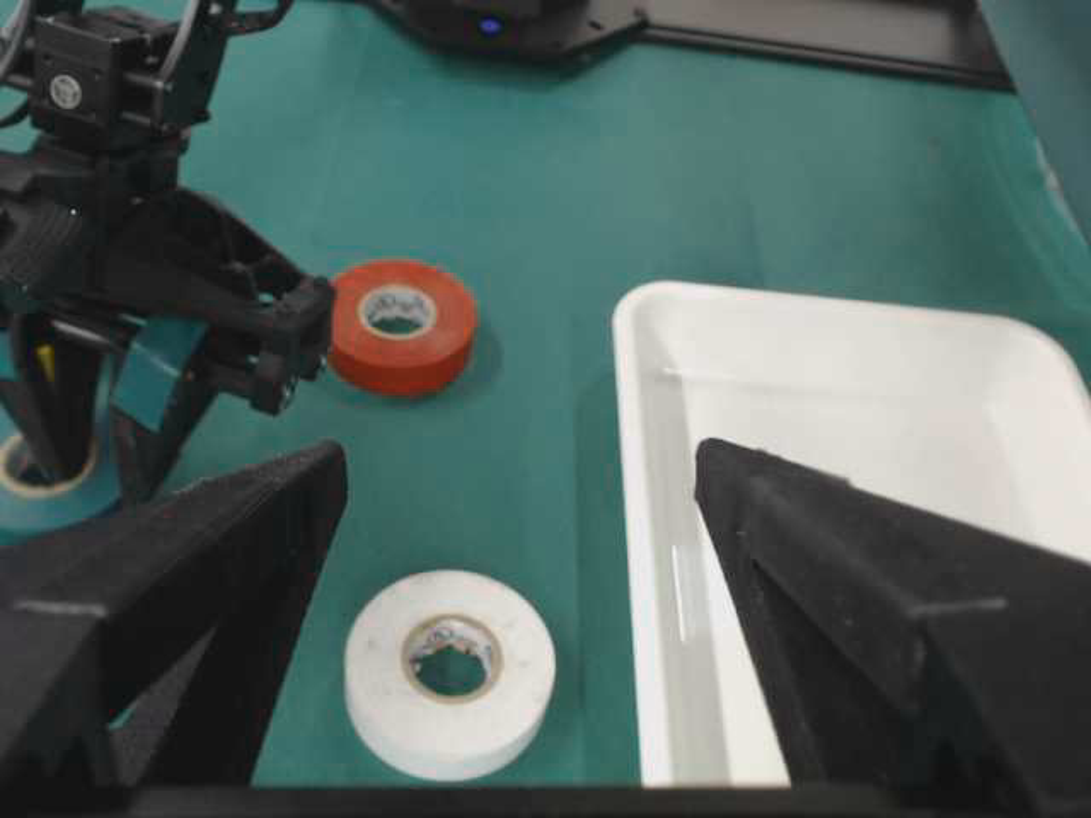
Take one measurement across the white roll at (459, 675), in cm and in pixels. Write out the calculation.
Actual span ~ 7.5 cm
Opposite edges: (345, 675), (554, 675)
Span in the image = 554 - 345 = 209 px
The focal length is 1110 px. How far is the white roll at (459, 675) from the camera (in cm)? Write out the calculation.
Distance from the camera = focal length * actual span / span in the image = 1110 * 7.5 / 209 = 39.8 cm
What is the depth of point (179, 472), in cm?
45.9
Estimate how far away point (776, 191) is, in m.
0.657
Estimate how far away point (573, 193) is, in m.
0.628
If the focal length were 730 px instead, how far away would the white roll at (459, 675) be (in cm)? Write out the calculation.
Distance from the camera = focal length * actual span / span in the image = 730 * 7.5 / 209 = 26.2 cm
